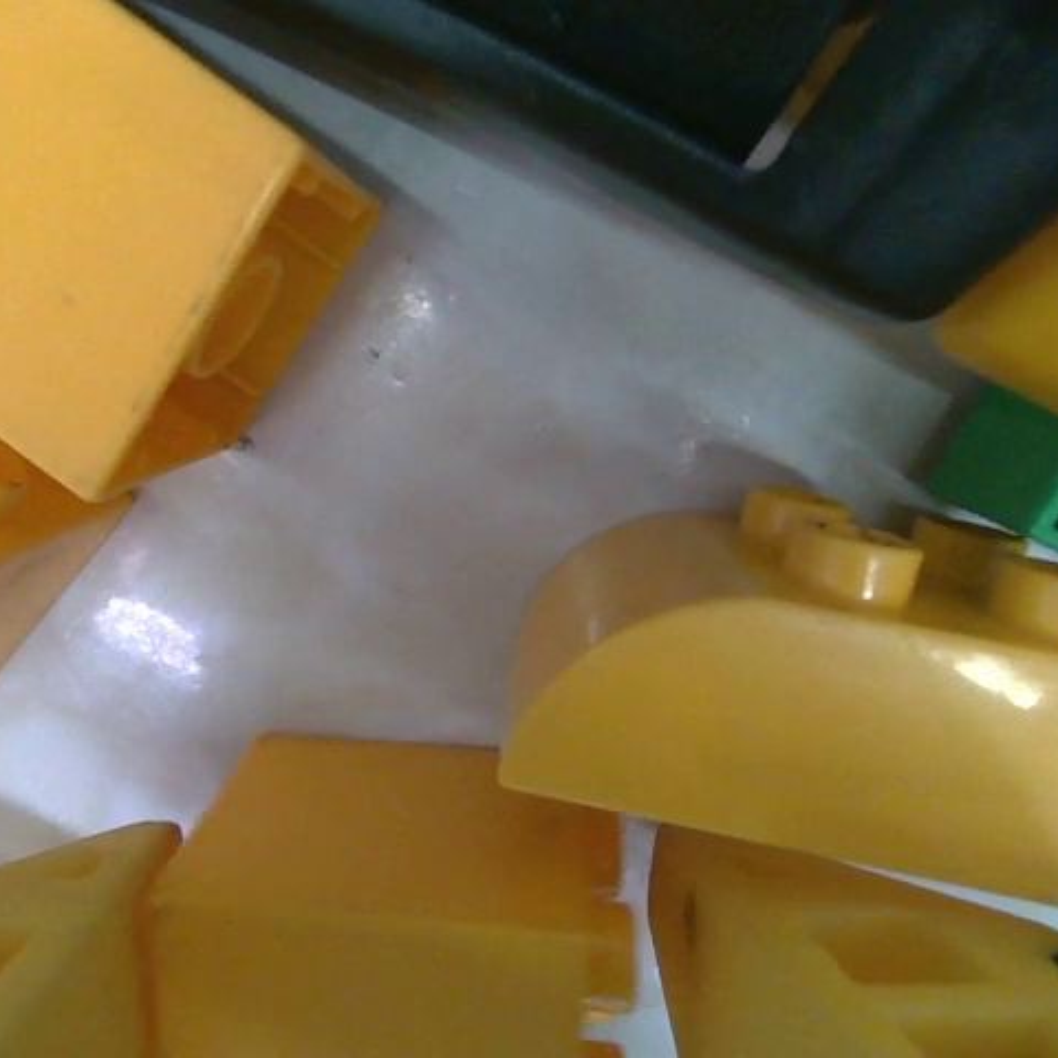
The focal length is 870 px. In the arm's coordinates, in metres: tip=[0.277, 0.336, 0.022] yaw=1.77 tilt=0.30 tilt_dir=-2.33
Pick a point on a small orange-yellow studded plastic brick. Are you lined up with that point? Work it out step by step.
Small orange-yellow studded plastic brick: pixel (371, 816)
Going straight down, the gripper lands at: (420, 865)
Error right in the picture ≈ -0.004 m
Error up in the picture ≈ 0.008 m
Picture right, in the arm's axes = (cos(yaw), sin(yaw)) = (cos(1.77), sin(1.77)) = (-0.198, 0.980)
Picture up, in the arm's axes = (-sin(yaw), cos(yaw)) = (-0.980, -0.198)
Move = error right × picture right + error up × picture up = -0.004 × (-0.198, 0.980) + 0.008 × (-0.980, -0.198) = (-0.007, -0.006) m
Goal = tip + move = (0.277, 0.336) + (-0.007, -0.006) = (0.270, 0.330) m
Distance to move = √((-0.007)² + (-0.006)²) = 0.009 m
Lined up (within 0.02 m)? 0.009 < 0.02, so yes
